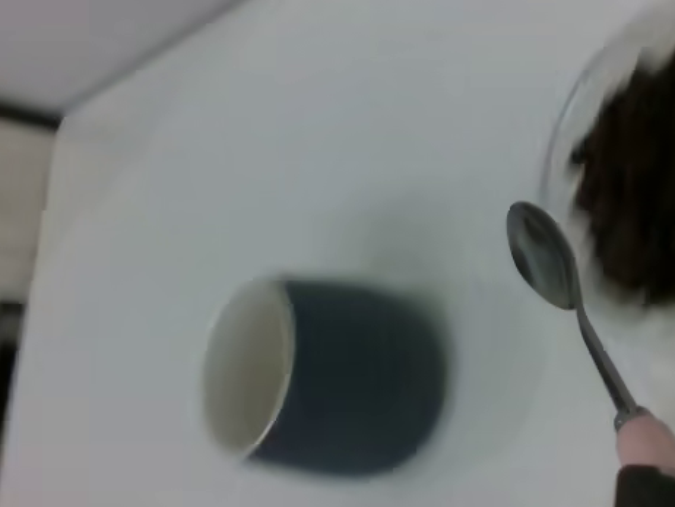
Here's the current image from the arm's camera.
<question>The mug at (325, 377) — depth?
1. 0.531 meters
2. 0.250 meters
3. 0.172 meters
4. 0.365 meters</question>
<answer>4</answer>
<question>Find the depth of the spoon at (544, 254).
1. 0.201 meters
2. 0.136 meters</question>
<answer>1</answer>
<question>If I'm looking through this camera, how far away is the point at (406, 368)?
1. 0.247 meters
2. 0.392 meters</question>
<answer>2</answer>
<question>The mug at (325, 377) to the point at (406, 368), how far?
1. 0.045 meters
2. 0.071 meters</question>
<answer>1</answer>
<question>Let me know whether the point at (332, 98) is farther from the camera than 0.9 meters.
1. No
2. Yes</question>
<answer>1</answer>
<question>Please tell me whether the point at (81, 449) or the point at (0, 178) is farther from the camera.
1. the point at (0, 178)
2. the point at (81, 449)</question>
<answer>1</answer>
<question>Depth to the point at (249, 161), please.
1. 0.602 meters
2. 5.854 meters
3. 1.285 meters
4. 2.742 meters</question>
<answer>1</answer>
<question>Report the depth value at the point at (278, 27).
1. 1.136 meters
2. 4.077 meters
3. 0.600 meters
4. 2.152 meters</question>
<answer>3</answer>
